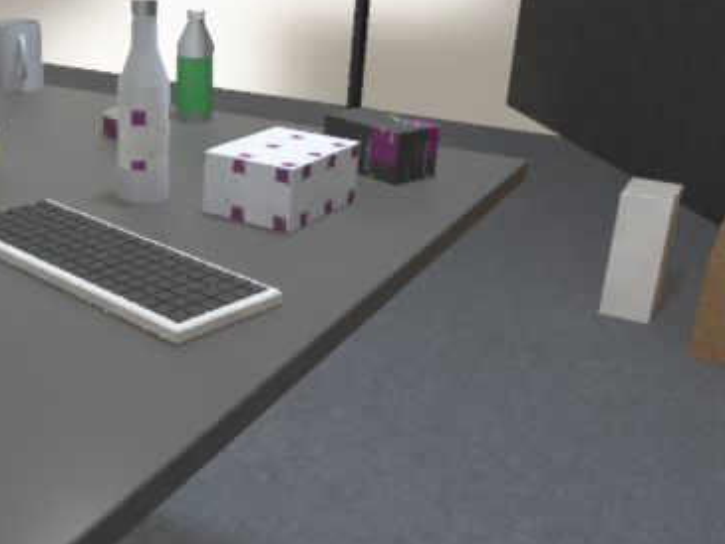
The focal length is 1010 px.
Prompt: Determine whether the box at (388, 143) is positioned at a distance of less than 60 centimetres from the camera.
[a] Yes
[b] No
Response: b

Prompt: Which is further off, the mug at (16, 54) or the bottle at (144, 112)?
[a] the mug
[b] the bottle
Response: a

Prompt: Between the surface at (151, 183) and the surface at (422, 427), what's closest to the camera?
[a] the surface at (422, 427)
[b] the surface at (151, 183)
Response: b

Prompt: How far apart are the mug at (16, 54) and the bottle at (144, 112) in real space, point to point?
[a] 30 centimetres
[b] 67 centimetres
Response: b

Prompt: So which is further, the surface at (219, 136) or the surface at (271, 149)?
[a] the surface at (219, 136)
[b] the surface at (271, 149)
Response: a

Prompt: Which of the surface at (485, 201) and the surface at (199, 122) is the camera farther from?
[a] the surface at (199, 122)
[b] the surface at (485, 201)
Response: a

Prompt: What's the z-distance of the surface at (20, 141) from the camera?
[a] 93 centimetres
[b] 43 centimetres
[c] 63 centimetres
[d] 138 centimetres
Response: d

